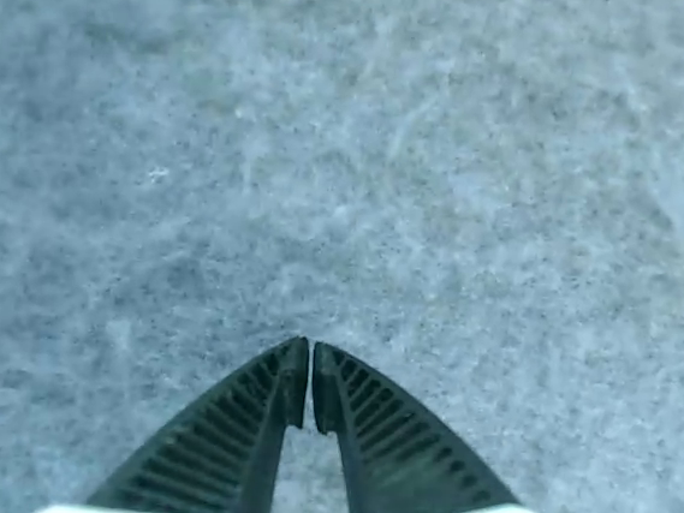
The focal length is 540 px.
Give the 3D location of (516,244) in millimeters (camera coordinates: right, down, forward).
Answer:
(45, -3, 140)

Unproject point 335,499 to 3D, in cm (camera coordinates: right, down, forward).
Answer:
(-0.1, 5.9, 13.3)

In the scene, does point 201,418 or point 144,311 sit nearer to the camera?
point 201,418

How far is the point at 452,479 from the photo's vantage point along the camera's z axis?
8.5 cm

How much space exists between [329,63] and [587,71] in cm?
6.9

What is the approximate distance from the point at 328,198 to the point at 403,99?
0.109 ft

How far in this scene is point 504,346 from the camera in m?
0.137

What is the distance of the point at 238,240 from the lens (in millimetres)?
139

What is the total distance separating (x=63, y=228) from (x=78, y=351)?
31mm

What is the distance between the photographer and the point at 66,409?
13.4 centimetres

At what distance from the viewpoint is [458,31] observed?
14.5cm

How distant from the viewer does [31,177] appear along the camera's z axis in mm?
139

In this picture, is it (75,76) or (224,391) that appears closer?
(224,391)

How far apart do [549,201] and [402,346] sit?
0.054m

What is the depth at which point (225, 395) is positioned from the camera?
104 millimetres

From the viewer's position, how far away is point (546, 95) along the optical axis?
0.471 feet

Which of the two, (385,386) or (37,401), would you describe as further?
(37,401)

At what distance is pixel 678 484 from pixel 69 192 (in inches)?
6.69

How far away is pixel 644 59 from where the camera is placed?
0.475 ft

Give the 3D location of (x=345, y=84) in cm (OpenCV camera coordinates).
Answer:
(0.1, -4.5, 14.3)
